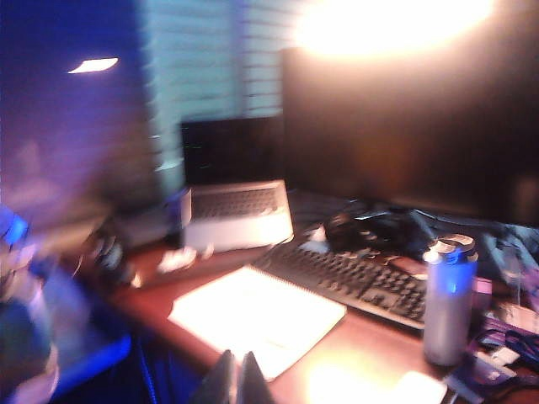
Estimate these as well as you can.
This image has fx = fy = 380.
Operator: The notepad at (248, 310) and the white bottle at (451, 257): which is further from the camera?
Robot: the notepad
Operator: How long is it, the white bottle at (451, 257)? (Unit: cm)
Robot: 20.8 cm
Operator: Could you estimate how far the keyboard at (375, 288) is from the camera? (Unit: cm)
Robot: 79.7 cm
